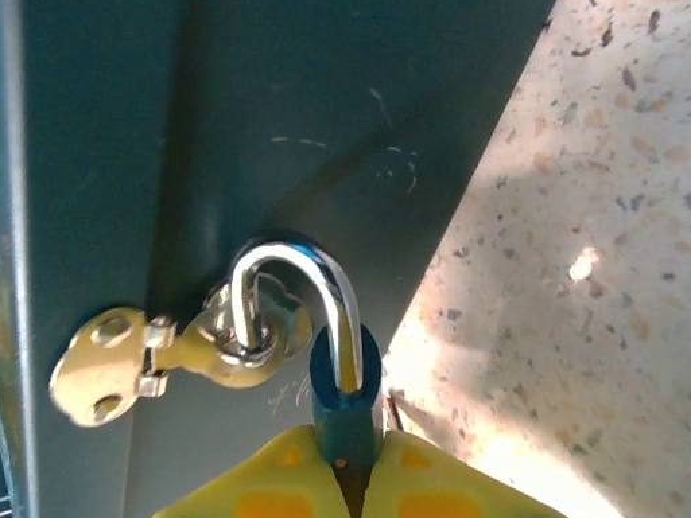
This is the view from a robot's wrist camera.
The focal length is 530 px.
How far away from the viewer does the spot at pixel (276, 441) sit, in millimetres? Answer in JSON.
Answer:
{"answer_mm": 86}
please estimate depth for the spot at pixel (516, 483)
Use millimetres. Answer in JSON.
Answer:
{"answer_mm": 99}
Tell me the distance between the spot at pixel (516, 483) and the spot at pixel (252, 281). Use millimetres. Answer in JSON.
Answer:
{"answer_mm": 64}
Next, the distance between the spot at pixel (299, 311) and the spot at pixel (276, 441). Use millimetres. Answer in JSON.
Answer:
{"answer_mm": 22}
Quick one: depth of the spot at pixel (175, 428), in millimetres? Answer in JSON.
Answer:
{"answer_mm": 100}
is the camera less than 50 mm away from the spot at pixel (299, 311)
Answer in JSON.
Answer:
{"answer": false}
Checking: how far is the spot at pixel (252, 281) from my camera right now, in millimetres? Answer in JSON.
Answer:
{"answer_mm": 81}
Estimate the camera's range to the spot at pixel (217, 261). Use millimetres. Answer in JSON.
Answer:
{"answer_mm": 80}
